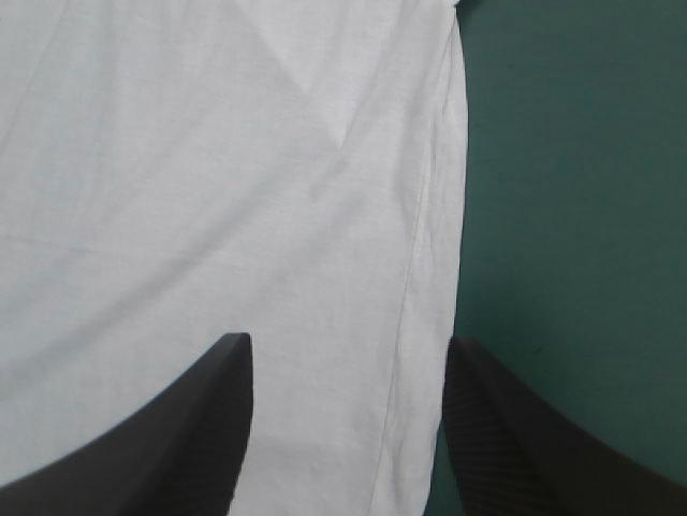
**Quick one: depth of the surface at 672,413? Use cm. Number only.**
25.9

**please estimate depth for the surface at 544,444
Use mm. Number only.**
77

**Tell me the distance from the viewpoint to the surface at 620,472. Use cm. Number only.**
7.0

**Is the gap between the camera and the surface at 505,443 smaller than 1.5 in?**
No

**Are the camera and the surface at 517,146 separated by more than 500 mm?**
No

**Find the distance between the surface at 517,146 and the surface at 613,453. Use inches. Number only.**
9.3

